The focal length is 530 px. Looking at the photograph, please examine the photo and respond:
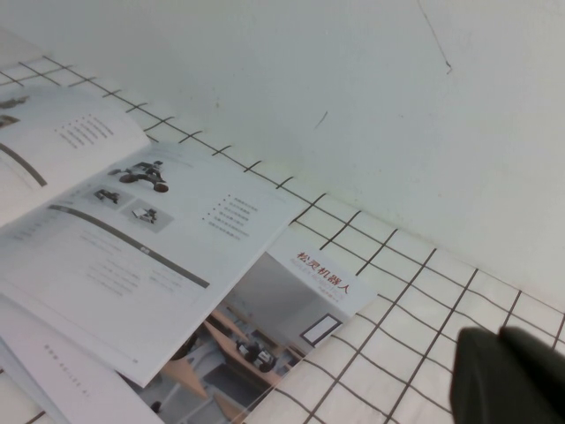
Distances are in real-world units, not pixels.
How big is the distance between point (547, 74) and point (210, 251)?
338 mm

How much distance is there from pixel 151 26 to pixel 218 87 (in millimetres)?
118

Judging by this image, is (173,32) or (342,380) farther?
(173,32)

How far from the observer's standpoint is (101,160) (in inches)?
23.69

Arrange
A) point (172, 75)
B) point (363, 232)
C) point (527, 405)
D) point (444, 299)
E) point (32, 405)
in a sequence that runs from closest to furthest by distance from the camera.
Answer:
point (527, 405) < point (32, 405) < point (444, 299) < point (363, 232) < point (172, 75)

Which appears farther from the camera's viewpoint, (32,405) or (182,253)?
(182,253)

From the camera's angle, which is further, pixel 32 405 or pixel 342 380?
pixel 342 380

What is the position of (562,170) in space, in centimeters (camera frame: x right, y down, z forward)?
(26.0, -4.9, 49.9)

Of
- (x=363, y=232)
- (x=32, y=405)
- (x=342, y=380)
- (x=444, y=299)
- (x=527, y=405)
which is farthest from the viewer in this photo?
(x=363, y=232)

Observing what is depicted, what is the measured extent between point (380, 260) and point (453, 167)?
0.402ft

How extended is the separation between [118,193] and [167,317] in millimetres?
167

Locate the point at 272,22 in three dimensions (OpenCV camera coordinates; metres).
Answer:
(-0.009, -0.220, 0.589)

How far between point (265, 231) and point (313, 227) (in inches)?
2.78

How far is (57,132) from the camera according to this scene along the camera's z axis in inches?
23.25

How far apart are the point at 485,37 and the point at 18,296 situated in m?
0.446

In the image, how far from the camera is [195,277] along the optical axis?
0.478 m

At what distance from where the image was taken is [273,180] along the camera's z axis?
0.658 metres

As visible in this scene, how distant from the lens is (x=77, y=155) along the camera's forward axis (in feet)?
1.911

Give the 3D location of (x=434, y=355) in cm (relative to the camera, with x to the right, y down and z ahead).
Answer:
(13.8, 11.9, 48.4)

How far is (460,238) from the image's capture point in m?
0.594

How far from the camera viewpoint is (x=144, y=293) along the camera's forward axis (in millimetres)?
450

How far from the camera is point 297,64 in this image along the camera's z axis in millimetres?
599

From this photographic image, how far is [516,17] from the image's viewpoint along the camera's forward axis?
1.493 feet
